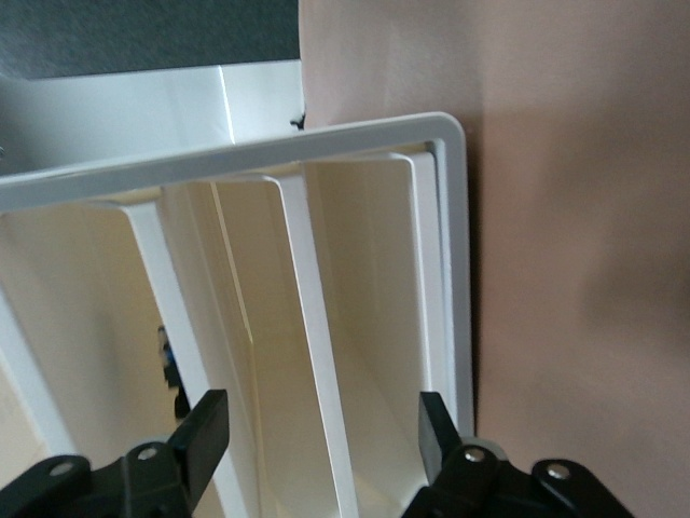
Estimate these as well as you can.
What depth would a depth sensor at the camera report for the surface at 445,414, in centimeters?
13.6 centimetres.

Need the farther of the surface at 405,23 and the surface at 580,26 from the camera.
The surface at 405,23.

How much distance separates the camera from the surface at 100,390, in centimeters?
23.2 centimetres.

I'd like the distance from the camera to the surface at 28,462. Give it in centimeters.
23.9 centimetres.

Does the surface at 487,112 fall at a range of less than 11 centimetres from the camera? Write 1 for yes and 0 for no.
0

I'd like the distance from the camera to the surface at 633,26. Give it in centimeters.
12.1 centimetres.

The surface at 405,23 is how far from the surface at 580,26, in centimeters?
14.7 centimetres.

